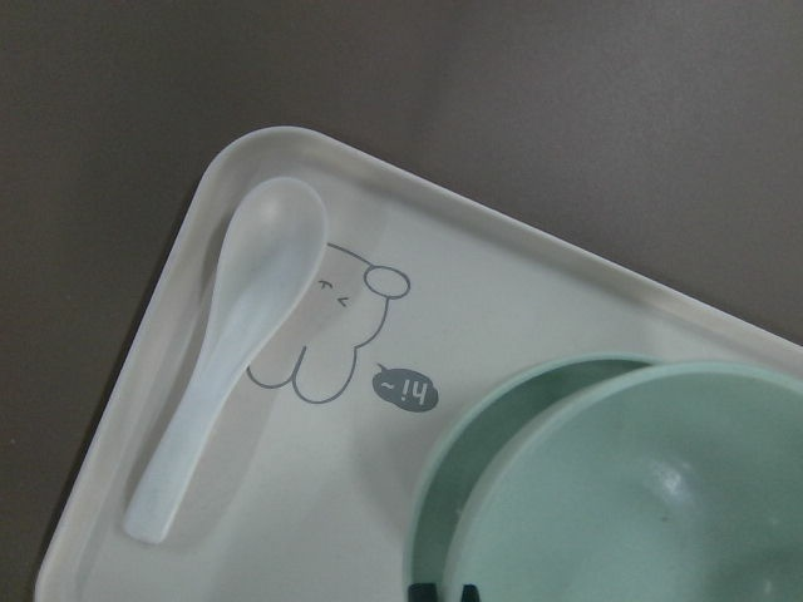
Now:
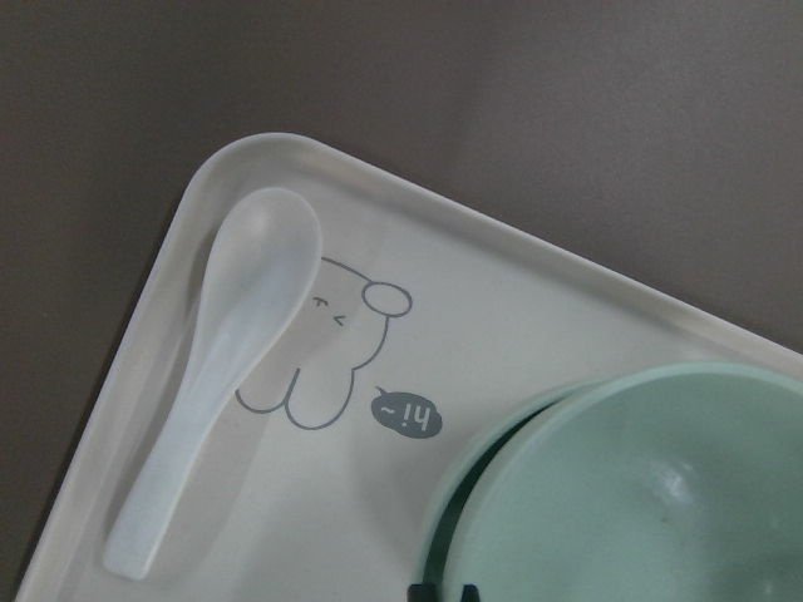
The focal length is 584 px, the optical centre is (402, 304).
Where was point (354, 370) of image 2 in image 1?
[356, 348]
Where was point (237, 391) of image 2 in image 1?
[248, 368]
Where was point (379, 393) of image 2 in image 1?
[380, 369]
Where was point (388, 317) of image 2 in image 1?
[388, 299]
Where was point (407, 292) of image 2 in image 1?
[405, 276]
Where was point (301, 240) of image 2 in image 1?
[309, 226]
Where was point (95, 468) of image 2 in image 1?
[117, 440]
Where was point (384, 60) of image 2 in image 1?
[384, 59]
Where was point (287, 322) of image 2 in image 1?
[296, 303]
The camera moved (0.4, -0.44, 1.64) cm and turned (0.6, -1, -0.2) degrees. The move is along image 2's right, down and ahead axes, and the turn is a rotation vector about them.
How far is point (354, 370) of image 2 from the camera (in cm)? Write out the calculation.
In image 1: (356, 348)
Lens distortion: small
With the camera's turn undone = (356, 348) rotated by (-0.6, 1, 0.2) degrees = (366, 354)
Disparity in y = 354 - 370 = -16 px
Pixels from centre = 354 - 304 = 50 px
Depth = (focal length * move down - pixels from centre * move ahead) / disparity = (584 * (-0.44) - 50 * 1.64) / (-16) = (-256.96 - 82) / (-16) = -338.96 / (-16) = 21.2 cm
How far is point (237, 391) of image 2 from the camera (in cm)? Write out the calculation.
In image 1: (248, 368)
Lens distortion: small
With the camera's turn undone = (248, 368) rotated by (-0.6, 1, 0.2) degrees = (258, 373)
Disparity in x = 258 - 237 = 21 px
Pixels from centre = 258 - 402 = -144 px
Depth = (focal length * move right - pixels from centre * move ahead) / disparity = (584 * 0.4 - (-144) * 1.64) / 21 = (233.6 - (-236.16)) / 21 = 469.76 / 21 = 22.4 cm
